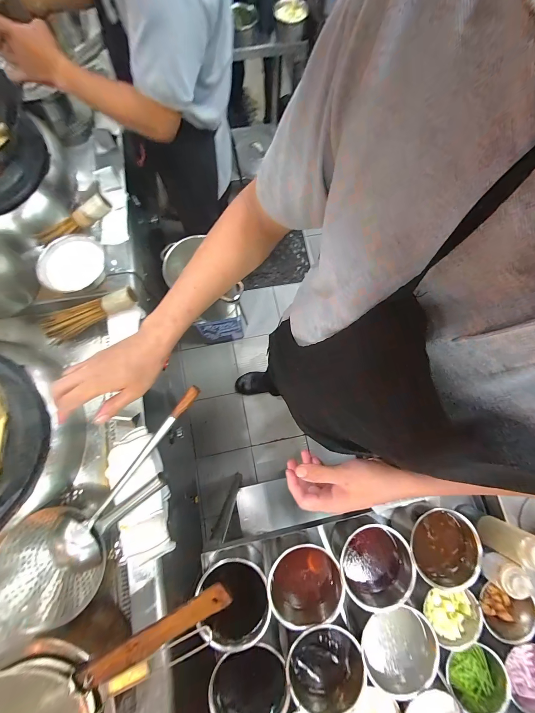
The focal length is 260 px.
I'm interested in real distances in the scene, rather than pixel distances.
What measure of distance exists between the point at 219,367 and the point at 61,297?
86.9 centimetres

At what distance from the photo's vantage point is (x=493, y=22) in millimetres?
121

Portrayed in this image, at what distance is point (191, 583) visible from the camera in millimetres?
997

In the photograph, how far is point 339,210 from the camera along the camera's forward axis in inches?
9.14

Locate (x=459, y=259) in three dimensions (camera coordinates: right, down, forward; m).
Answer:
(0.118, -0.060, 0.163)

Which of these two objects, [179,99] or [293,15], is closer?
[179,99]

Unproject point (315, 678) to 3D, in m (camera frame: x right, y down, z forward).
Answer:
(0.100, 0.668, 0.547)

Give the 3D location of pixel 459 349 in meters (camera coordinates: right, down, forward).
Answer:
(0.126, -0.005, 0.173)

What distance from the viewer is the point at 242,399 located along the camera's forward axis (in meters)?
1.494

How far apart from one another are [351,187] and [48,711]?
0.890 metres

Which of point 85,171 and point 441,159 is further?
point 85,171

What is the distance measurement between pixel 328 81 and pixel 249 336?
1.384 meters

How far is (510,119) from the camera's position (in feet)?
0.406

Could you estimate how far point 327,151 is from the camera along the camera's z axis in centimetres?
22.7

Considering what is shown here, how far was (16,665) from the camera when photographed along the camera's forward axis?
478 mm

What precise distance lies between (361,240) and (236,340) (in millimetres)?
1377

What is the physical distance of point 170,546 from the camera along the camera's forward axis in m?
0.641

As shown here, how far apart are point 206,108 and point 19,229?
662 millimetres

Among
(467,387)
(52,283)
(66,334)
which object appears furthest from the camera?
(66,334)

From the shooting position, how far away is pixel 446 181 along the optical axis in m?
0.154

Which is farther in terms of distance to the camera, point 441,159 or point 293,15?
point 293,15

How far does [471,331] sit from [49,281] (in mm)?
851

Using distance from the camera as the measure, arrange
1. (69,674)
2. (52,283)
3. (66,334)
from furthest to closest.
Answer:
1. (66,334)
2. (52,283)
3. (69,674)
